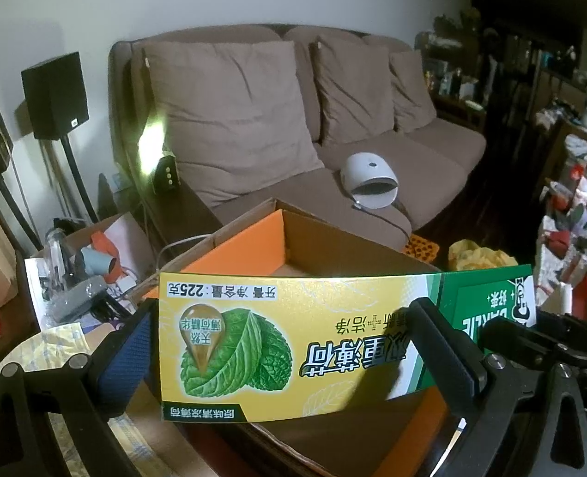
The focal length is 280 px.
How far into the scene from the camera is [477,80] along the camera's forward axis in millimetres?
1927

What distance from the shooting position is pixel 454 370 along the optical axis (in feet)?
0.230

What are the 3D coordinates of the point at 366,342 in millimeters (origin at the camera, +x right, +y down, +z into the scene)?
(29, 41, 105)

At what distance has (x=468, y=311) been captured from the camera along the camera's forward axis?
0.125 metres

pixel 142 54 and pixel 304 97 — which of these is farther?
pixel 304 97

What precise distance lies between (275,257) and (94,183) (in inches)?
33.91

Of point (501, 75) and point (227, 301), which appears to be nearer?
point (227, 301)

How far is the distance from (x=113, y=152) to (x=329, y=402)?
108.4 centimetres

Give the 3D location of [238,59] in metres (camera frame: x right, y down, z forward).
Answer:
(-0.172, -0.562, 0.761)

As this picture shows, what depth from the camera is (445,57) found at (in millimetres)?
1913

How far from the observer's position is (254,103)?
0.808 metres

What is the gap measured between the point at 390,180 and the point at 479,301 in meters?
0.730

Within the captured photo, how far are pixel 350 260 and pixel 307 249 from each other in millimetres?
71

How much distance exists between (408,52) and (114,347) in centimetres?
187.4

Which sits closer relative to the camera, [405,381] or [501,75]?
[405,381]

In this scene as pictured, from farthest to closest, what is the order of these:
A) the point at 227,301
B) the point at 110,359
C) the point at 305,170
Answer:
1. the point at 305,170
2. the point at 227,301
3. the point at 110,359

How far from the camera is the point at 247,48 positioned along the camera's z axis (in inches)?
30.85

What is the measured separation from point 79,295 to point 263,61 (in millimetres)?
872

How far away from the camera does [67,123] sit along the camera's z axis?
1.796 feet

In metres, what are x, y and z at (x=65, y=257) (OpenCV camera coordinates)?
(-0.535, 0.056, 0.512)

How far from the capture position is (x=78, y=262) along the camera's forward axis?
527 millimetres

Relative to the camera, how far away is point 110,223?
65.1cm

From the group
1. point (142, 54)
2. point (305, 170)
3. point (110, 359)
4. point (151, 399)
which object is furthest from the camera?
point (305, 170)
